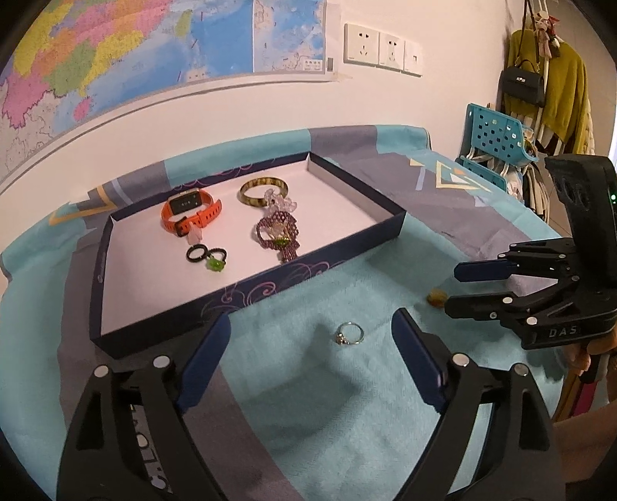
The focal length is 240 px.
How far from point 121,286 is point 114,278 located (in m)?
0.014

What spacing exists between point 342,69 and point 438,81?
1.157 feet

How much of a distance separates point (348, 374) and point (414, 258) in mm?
133

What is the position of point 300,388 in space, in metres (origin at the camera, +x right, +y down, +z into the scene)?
(-0.006, 0.087, 0.130)

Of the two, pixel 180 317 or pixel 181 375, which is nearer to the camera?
pixel 181 375

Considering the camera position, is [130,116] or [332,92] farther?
[332,92]

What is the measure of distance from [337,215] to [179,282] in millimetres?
180

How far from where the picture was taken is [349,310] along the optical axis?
6.88 inches

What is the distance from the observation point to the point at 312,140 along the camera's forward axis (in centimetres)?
40.4

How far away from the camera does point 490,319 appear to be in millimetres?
120

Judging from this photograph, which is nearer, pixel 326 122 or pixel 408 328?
pixel 408 328

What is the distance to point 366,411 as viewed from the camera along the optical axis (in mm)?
118

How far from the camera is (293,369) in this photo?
14.0cm

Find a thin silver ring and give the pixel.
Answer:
(350, 333)

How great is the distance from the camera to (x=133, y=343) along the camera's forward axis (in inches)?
4.99

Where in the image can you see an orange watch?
(190,210)

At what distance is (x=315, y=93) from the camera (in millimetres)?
368

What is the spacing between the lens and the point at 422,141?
53.7cm

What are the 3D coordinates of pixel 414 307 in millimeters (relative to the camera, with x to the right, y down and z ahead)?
(85, 48, 175)
